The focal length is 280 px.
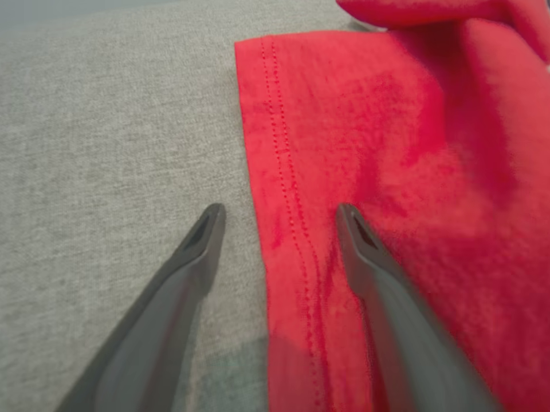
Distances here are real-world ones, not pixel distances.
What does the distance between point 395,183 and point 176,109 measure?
9.1cm

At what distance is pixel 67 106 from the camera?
114 mm

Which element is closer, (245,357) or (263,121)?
(245,357)

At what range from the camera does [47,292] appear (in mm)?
78

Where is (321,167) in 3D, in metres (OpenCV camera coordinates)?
(0.017, -0.014, 0.101)

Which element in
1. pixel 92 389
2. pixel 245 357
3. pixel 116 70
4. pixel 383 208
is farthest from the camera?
pixel 116 70

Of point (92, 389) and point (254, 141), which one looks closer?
point (92, 389)

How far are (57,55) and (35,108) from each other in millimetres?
43

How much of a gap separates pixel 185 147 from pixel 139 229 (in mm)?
35

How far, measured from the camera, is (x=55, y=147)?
102mm

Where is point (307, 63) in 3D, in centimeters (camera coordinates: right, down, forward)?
(1.4, -6.0, 11.6)

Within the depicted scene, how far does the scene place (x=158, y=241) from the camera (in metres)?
0.087

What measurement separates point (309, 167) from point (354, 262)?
37mm

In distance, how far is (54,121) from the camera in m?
0.109

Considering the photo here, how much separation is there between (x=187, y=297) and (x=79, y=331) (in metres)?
0.032

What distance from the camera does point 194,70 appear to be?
0.423 feet

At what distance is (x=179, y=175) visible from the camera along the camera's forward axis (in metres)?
0.099

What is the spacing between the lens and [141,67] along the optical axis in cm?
12.9

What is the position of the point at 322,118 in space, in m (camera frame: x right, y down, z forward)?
(0.019, -0.034, 0.108)

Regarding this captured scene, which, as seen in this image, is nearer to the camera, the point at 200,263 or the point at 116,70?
the point at 200,263

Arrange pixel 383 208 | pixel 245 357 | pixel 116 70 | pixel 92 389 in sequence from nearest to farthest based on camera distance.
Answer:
1. pixel 92 389
2. pixel 245 357
3. pixel 383 208
4. pixel 116 70

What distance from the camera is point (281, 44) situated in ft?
0.391

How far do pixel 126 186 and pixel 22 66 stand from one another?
0.340 feet
